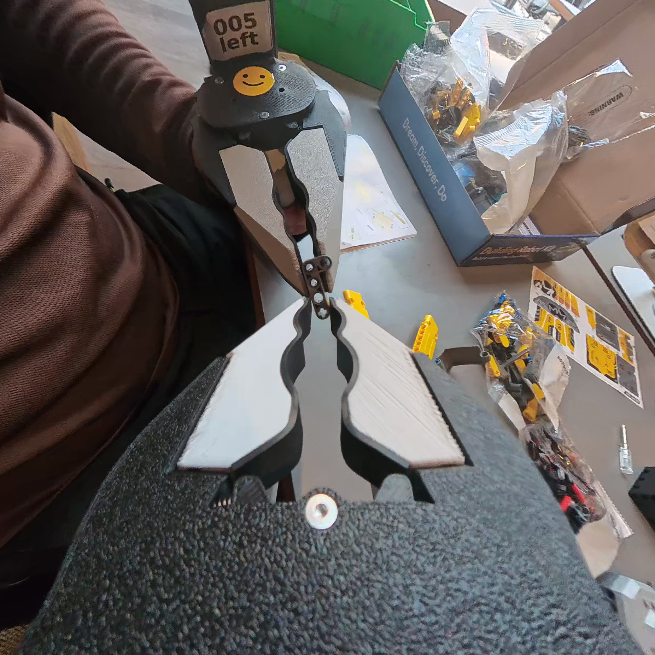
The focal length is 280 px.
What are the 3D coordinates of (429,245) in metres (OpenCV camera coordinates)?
(0.131, -0.105, 0.369)

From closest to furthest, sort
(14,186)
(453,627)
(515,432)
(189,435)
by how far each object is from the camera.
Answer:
(453,627) < (189,435) < (14,186) < (515,432)

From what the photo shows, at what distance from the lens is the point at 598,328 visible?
16.55 inches

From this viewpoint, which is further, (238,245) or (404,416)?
(238,245)

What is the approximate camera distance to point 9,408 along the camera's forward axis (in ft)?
0.479

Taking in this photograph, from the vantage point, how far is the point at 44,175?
0.578 ft

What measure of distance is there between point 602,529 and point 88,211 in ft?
1.518

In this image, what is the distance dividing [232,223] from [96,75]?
0.621ft

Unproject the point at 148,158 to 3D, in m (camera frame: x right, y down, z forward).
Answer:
(-0.171, -0.161, 0.271)

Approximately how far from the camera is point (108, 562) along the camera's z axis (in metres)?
0.047

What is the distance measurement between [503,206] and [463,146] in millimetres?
140

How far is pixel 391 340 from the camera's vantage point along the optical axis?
0.104 meters

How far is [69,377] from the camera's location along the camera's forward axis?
173mm

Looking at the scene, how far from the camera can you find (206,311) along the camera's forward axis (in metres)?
0.330

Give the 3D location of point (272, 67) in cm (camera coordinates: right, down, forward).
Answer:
(-3.5, -16.7, 18.3)

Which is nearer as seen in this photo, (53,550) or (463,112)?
(53,550)

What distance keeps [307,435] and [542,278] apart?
0.423 m

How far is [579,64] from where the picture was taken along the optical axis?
46.4 cm

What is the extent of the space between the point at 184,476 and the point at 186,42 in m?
2.252

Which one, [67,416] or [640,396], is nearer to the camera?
[67,416]

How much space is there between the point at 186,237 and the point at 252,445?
0.365 metres

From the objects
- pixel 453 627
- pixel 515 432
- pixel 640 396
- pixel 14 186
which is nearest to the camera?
pixel 453 627

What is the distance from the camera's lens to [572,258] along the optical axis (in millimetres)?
484
